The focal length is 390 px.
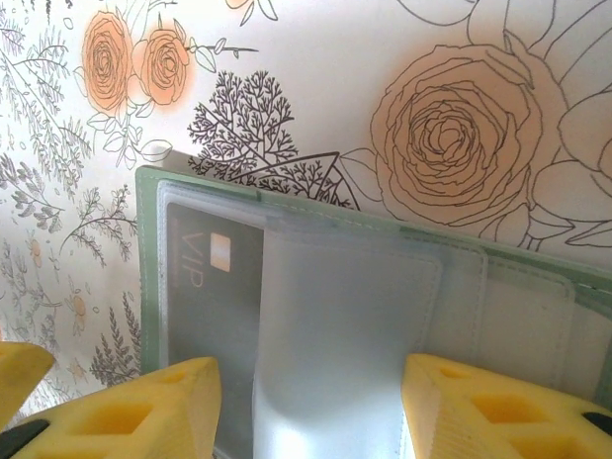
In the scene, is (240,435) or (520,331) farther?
(240,435)

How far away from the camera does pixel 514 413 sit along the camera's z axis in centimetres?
7.1

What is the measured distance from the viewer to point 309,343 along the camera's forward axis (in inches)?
3.69

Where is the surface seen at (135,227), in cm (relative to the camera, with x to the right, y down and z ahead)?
(-7.3, -0.1, 16.5)

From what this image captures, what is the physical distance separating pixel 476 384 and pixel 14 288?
1.027ft

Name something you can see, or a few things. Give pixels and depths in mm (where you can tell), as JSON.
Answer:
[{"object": "open holder", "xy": [385, 228], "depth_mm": 93}, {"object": "raised clear sleeve leaf", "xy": [345, 326]}]

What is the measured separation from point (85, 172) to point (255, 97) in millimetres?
115

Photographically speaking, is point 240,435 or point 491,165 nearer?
point 491,165

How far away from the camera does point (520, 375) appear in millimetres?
83

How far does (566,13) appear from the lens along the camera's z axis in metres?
0.069

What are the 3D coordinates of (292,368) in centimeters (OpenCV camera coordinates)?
(-0.3, 3.5, 9.7)

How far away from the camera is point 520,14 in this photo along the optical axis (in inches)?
2.86

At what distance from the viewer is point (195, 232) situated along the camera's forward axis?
12.4 centimetres

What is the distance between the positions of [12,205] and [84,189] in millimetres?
104

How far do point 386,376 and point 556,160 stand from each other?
60mm

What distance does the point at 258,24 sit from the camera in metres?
0.110

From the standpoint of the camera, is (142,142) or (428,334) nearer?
(428,334)

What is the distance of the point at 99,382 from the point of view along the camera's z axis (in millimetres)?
211
